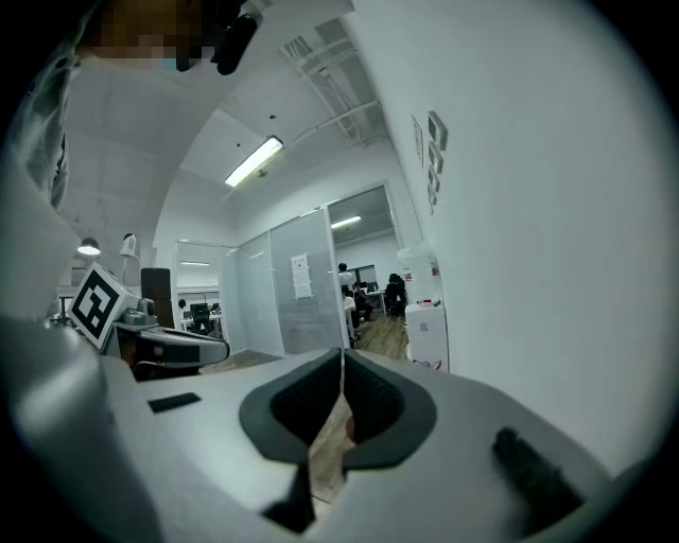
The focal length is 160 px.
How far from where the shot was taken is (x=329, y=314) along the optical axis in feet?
7.415

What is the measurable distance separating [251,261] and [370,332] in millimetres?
3002

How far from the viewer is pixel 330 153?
2.363 metres

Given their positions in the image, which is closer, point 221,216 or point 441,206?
point 441,206

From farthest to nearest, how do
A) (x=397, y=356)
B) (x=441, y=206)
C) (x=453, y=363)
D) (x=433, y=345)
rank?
(x=397, y=356) > (x=433, y=345) > (x=453, y=363) > (x=441, y=206)

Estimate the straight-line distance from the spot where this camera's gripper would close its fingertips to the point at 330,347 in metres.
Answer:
2.397

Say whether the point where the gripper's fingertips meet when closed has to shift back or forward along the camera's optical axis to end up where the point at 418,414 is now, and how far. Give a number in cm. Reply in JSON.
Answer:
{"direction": "back", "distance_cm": 6.0}

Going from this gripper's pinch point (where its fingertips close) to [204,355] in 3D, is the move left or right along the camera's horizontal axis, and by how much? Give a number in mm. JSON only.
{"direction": "left", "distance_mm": 150}

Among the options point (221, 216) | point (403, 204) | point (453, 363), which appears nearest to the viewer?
point (453, 363)

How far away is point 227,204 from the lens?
322.6 centimetres

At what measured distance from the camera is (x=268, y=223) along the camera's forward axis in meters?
2.865

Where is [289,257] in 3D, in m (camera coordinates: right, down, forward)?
(-0.919, -0.250, 2.605)

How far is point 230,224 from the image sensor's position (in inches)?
129.19

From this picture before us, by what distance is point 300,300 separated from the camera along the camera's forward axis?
8.129 ft

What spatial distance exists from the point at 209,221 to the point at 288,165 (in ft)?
6.853

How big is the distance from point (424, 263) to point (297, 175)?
2.701 metres

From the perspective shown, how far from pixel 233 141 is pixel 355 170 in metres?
2.200

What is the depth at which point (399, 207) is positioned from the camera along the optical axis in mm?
1836

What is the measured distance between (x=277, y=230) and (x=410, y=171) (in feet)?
7.837

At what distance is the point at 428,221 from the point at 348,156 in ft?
6.415

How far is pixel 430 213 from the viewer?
88.7 cm

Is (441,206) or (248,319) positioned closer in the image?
(441,206)

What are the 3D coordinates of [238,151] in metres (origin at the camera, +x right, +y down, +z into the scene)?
(-1.922, -2.203, 2.191)

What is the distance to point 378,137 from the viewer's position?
2.002 metres

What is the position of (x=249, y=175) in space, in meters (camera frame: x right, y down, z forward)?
(-1.448, -1.490, 2.046)

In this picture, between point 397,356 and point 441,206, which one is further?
point 397,356

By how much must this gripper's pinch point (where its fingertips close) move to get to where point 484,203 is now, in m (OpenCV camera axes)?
(0.297, -0.196, 0.147)
